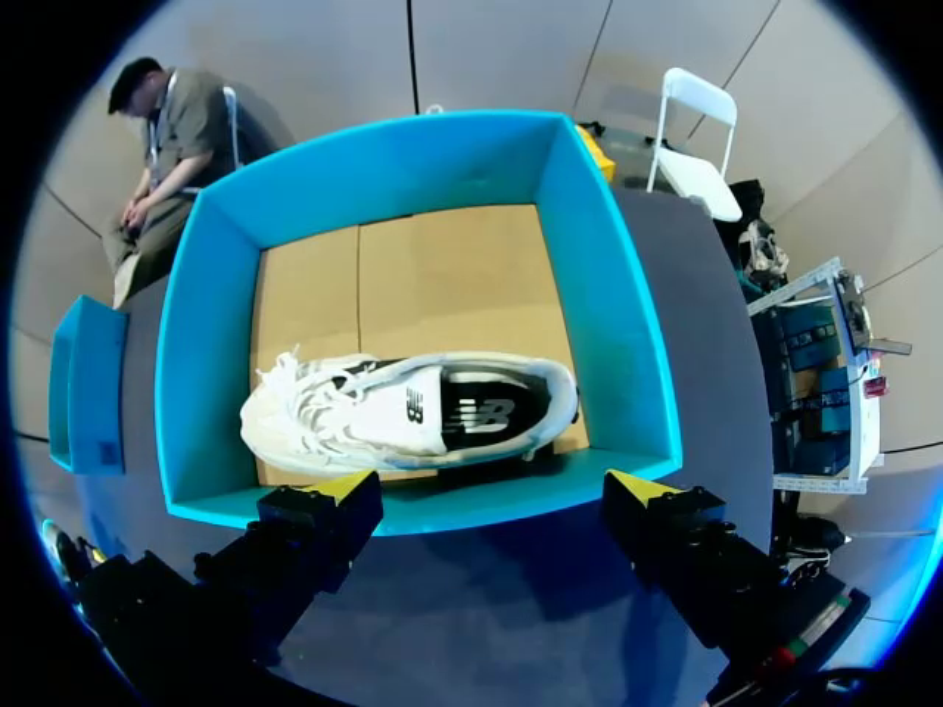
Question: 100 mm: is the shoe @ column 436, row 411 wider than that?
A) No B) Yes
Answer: A

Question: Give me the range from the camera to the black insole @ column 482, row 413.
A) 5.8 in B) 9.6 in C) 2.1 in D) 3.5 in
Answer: B

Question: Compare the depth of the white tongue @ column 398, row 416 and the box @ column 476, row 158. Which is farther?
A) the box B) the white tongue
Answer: A

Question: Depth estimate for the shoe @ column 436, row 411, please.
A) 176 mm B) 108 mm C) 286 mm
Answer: A

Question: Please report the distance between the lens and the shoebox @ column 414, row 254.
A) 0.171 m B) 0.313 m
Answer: B

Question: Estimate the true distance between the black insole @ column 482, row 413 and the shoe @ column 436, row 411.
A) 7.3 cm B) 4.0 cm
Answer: A

